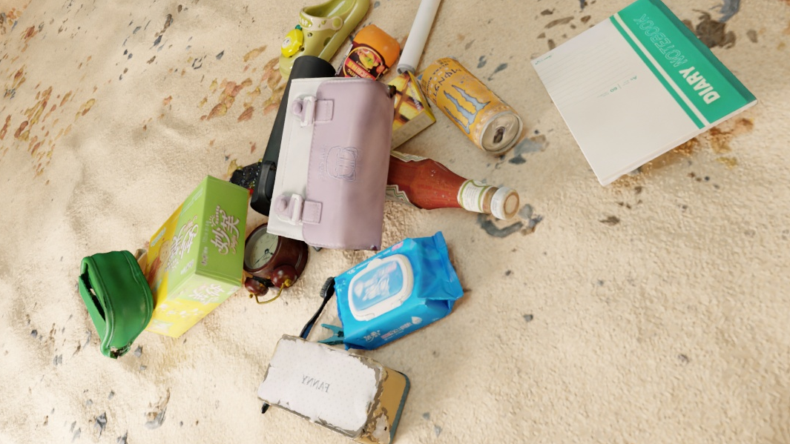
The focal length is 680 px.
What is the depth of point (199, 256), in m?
0.93
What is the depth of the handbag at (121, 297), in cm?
95.8
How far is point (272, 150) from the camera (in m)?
0.95
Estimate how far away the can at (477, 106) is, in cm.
81.4
